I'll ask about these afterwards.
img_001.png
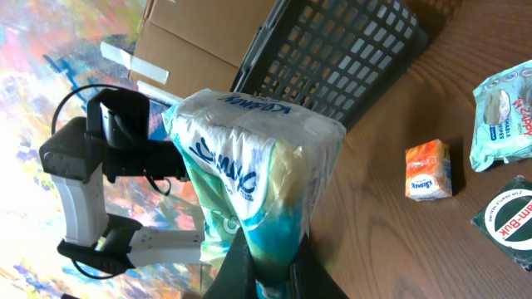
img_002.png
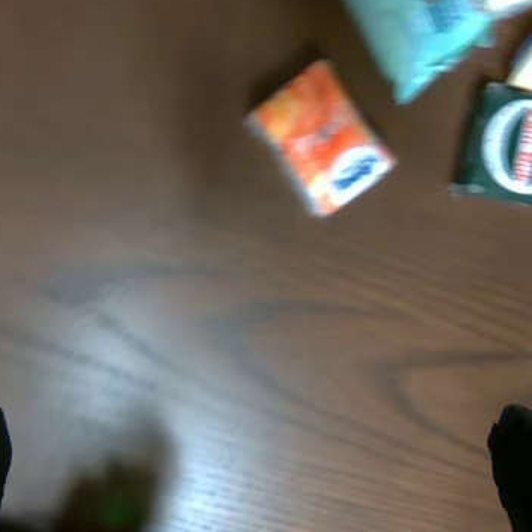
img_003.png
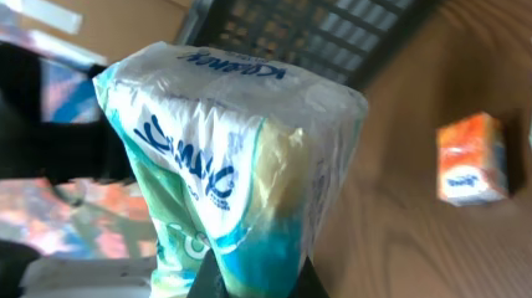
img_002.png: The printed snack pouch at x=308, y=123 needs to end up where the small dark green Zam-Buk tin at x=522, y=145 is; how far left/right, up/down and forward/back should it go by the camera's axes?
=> right 13cm, down 1cm and forward 2cm
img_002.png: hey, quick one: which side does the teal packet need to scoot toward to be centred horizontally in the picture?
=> left
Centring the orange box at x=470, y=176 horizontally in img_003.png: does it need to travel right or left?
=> left
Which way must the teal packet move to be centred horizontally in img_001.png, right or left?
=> left
